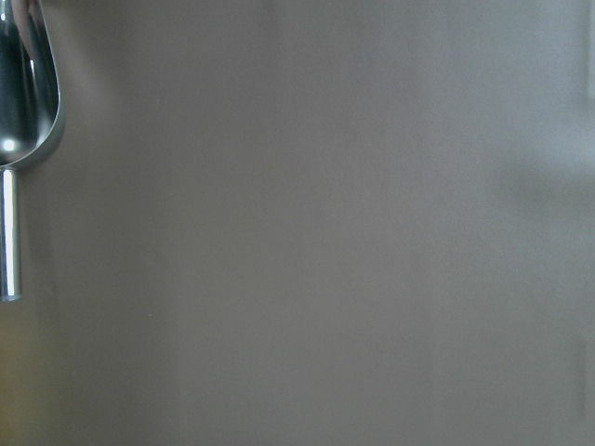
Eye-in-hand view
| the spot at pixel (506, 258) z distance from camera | 372 millimeters. |
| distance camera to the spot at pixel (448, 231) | 368 millimeters. |
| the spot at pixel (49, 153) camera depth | 334 millimeters. |
